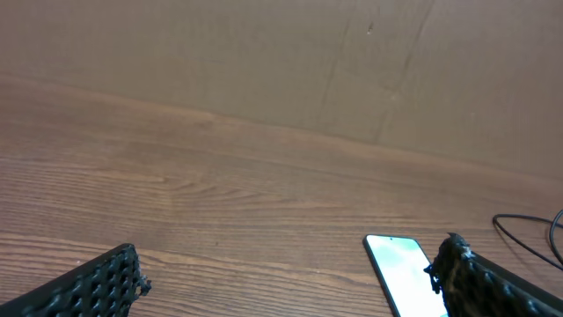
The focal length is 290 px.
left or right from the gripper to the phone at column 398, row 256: Right
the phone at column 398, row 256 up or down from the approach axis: Down
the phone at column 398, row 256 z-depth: 34.5 cm
